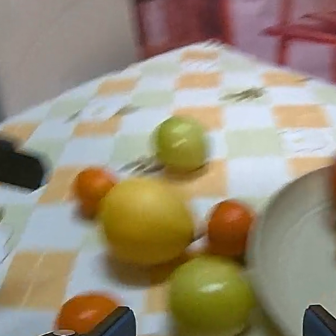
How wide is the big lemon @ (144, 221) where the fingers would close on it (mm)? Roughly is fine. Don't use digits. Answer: Fifty-six millimetres
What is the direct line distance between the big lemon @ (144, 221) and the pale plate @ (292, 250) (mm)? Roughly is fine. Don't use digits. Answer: Ninety-seven millimetres
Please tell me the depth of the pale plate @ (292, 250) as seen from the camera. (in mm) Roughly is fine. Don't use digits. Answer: Two hundred sixty-two millimetres
